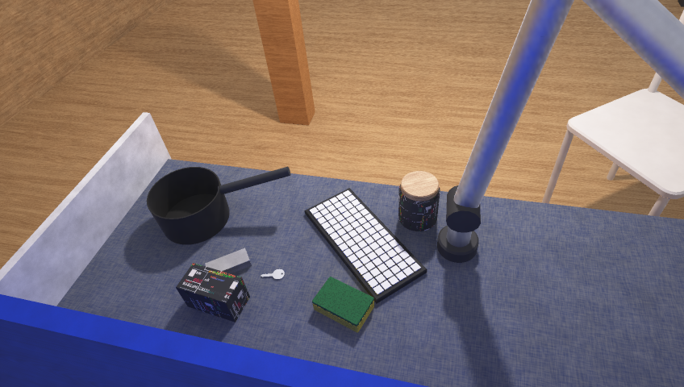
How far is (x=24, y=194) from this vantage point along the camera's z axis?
2270mm

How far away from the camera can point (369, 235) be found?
1.01m

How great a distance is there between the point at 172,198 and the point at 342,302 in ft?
1.76

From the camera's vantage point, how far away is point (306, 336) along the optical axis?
87.1 centimetres

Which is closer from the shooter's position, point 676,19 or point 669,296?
point 676,19

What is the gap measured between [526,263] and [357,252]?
0.35 m

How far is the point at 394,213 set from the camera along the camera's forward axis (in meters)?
1.07

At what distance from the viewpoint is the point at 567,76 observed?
2599 millimetres

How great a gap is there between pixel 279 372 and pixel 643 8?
1.768 ft

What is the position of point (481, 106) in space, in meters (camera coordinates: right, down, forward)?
(0.769, -0.481, 2.473)

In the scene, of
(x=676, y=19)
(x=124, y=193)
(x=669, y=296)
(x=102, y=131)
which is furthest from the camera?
(x=102, y=131)

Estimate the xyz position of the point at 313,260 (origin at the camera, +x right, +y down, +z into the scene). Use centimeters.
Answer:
(-6.3, 14.7, 99.6)

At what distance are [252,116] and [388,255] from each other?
1.82 metres

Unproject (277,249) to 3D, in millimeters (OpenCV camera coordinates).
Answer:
(-148, 128, 1025)

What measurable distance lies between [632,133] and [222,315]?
145.8 cm

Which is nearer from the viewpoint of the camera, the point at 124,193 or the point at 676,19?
the point at 676,19

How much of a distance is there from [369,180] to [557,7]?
1.59 metres

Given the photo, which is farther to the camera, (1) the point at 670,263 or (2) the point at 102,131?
(2) the point at 102,131

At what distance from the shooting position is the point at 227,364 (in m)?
0.33

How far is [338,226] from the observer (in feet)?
3.39

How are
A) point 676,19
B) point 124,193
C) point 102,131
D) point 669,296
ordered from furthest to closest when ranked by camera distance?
point 102,131 → point 124,193 → point 669,296 → point 676,19

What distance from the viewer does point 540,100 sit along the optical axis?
246.5 centimetres

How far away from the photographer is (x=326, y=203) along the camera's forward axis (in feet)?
3.57
